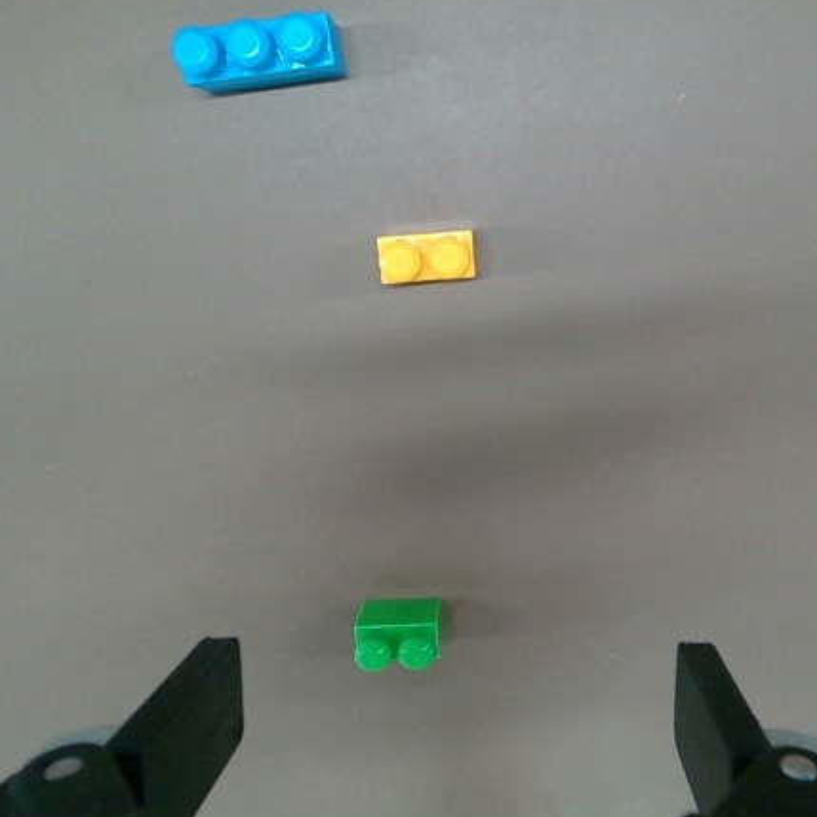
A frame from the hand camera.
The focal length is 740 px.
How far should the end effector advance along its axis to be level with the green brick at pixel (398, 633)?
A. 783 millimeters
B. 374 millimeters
B. 374 millimeters
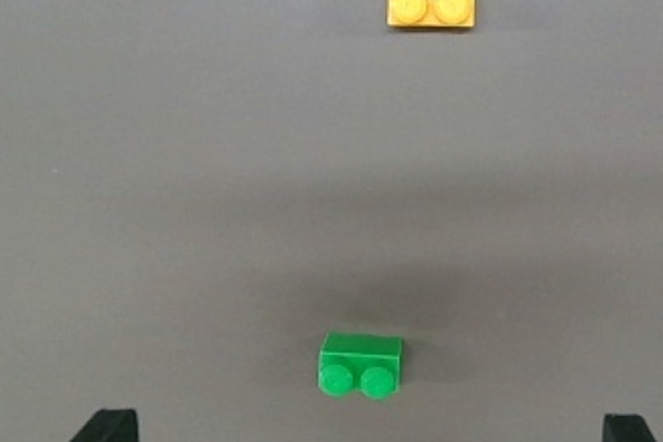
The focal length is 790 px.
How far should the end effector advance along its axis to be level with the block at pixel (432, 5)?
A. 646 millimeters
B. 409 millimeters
B. 409 millimeters
